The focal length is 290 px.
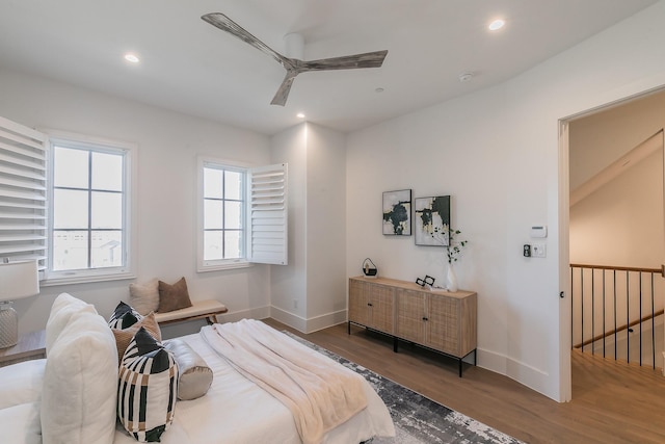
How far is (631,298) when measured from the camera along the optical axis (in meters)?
4.17

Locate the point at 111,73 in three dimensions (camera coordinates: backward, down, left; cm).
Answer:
(-277, -142, 211)

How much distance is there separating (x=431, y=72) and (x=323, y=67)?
118cm

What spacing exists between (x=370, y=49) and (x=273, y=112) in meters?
1.68

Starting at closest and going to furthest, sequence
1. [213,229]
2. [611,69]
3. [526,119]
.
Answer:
[611,69]
[526,119]
[213,229]

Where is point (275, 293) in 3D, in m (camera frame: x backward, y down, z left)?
(-4.49, 1.11, 0.88)

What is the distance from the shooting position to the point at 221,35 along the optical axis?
7.30 ft

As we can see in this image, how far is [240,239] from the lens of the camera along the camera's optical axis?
4.46 m

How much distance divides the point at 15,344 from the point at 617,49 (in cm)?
496

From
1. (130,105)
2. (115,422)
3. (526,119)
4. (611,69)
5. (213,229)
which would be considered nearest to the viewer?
(115,422)

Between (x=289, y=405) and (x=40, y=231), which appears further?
(x=40, y=231)

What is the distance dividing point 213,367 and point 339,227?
2.80 metres

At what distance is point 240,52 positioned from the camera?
2434mm

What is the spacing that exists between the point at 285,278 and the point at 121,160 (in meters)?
2.54

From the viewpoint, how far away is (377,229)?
4105mm

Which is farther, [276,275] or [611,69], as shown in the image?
[276,275]

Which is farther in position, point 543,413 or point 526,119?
point 526,119

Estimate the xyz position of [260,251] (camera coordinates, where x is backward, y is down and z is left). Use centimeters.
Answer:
(-423, 43, 106)

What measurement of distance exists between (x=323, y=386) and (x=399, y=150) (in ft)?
10.0

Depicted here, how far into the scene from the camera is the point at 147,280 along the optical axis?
346 centimetres

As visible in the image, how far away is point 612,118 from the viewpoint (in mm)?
3184

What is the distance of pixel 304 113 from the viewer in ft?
12.3

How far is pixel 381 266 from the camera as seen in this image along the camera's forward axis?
4031mm
